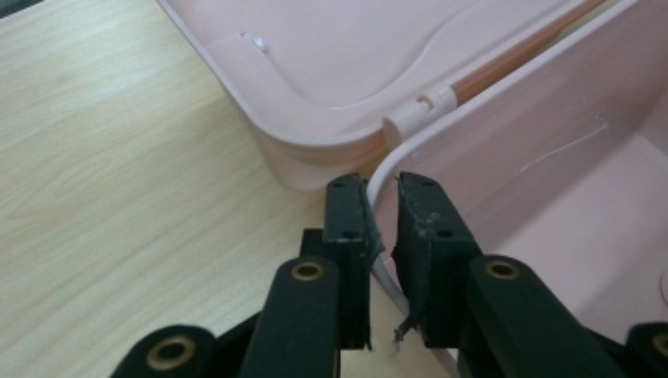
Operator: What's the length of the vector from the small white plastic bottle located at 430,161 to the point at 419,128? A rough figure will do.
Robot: I can't see the small white plastic bottle here.
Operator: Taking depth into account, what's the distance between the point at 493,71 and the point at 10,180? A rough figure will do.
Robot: 280 mm
